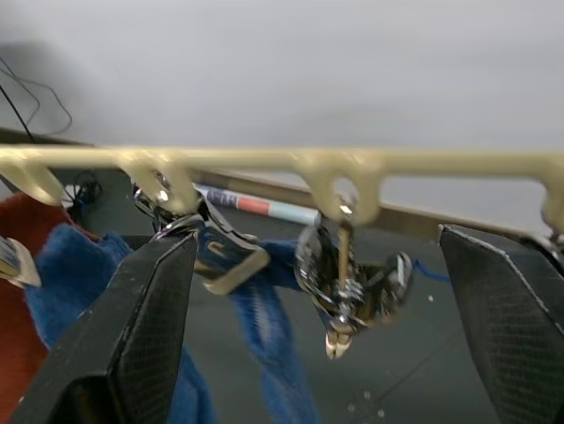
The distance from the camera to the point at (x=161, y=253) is 3.3 in.
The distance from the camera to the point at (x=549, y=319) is 2.5 in.
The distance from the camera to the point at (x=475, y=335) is 3.5 in.
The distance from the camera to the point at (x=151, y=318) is 2.8 in.
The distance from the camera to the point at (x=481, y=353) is 3.3 in.
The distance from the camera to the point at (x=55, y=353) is 2.5 in.
